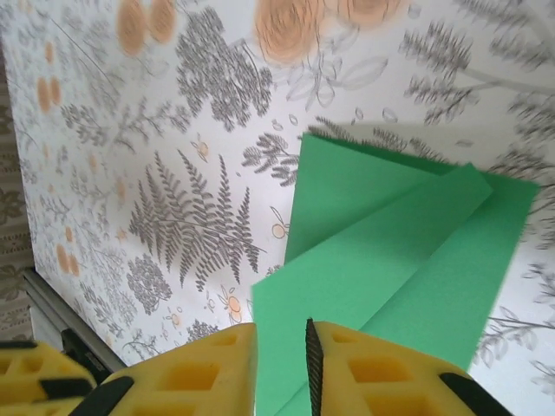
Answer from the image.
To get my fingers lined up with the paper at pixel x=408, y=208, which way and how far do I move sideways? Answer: right: 1.7 inches
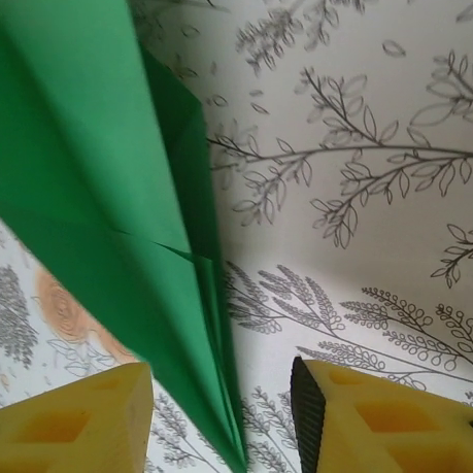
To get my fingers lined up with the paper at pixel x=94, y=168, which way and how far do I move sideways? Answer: left: 1.6 inches
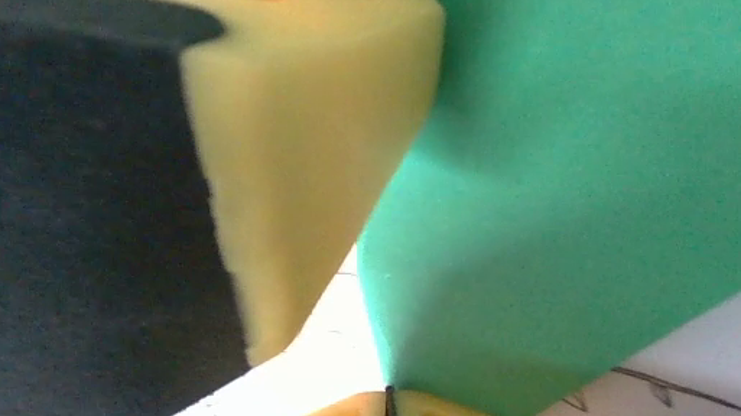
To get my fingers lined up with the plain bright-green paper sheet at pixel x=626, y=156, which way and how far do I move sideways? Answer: right: 0.9 inches
